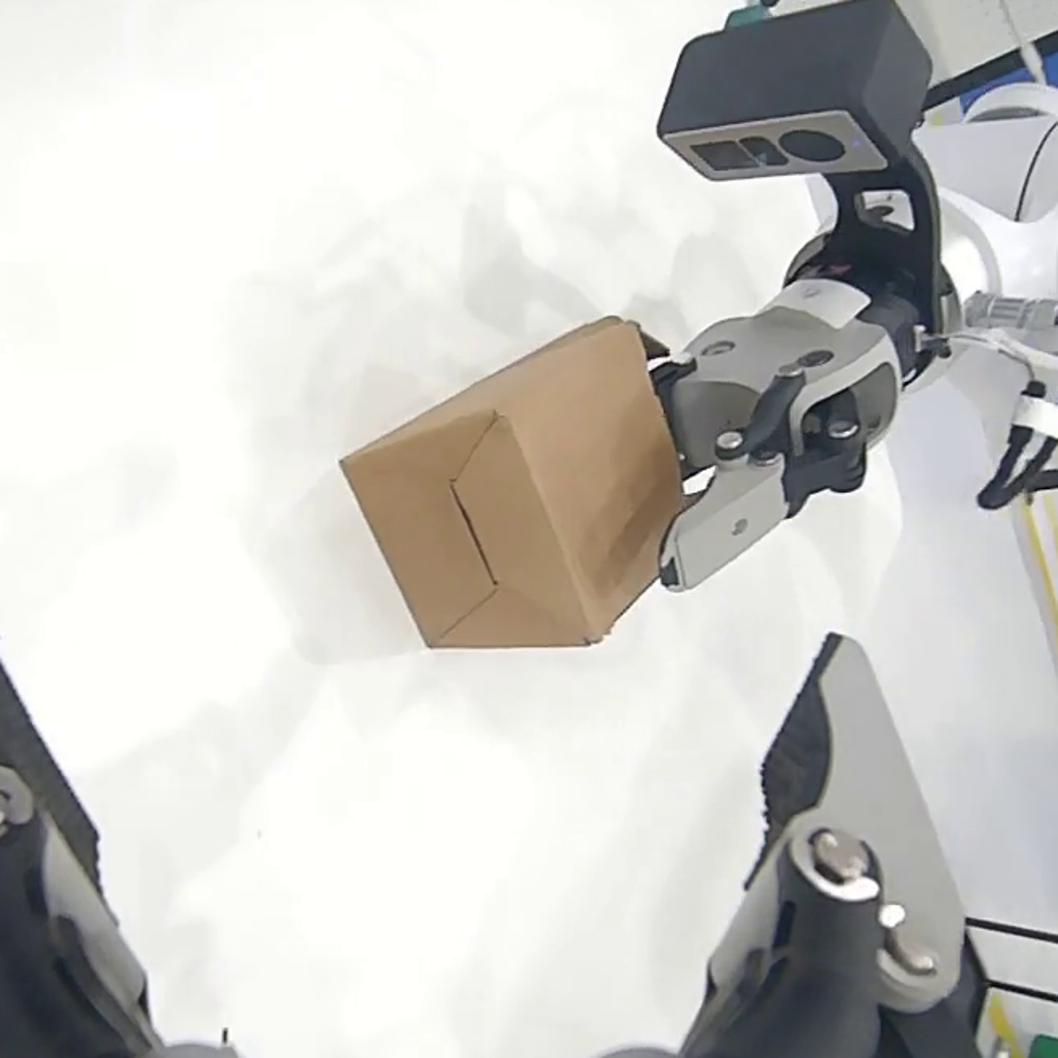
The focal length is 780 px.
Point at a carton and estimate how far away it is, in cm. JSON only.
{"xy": [495, 501], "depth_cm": 24.1}
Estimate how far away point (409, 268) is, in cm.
30.3
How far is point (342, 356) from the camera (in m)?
0.280
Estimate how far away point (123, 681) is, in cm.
22.2
